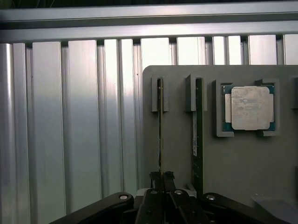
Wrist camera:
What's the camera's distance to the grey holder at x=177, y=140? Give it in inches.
Approximately 7.5 in.
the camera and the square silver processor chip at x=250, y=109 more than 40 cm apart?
No.
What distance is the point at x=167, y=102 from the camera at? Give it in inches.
Approximately 6.9 in.
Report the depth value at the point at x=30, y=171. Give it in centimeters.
Approximately 19.7 cm.
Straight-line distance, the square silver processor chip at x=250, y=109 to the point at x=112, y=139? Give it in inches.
Approximately 5.7 in.
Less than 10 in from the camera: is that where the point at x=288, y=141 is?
Yes.
